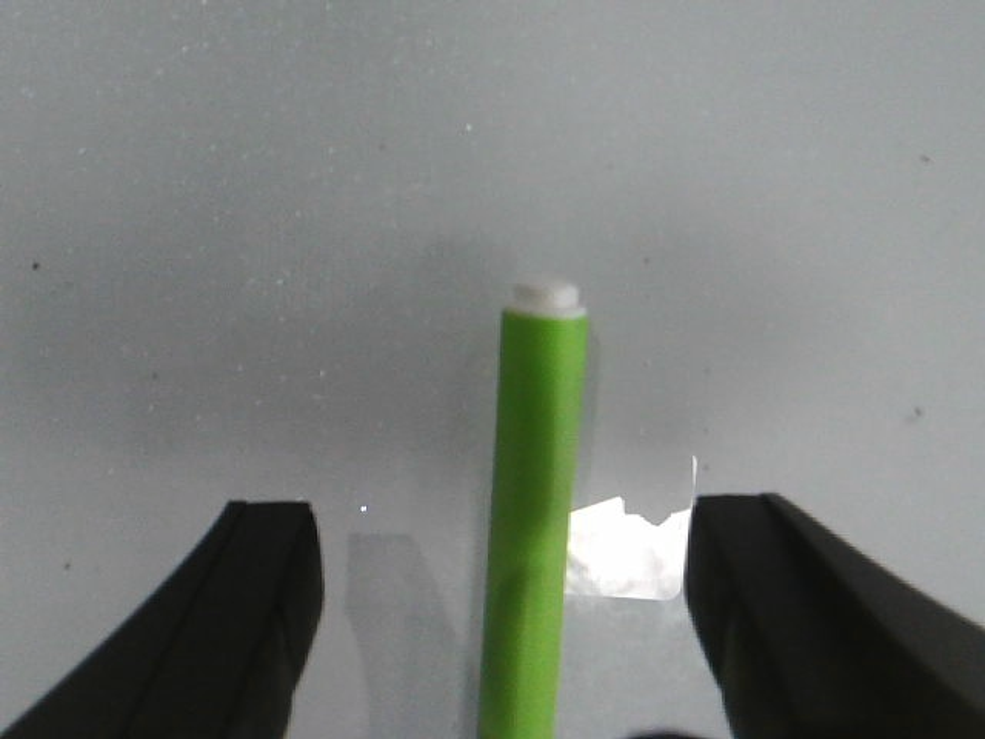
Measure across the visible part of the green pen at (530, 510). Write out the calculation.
Real span ≈ 1.5 cm
Opposite edges: (492, 508), (569, 512)
Span in pixels = √((569 - 492)² + (512 - 508)²) = 77 px
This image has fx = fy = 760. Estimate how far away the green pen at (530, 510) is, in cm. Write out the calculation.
Depth = focal length · real span / span in pixels = 760 · 1.5 / 77 = 14.8 cm
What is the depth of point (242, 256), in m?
0.148
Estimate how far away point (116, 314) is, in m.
0.149
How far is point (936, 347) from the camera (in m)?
0.153
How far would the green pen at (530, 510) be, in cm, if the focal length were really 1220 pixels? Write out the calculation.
Depth = focal length · real span / span in pixels = 1220 · 1.5 / 77 = 23.8 cm
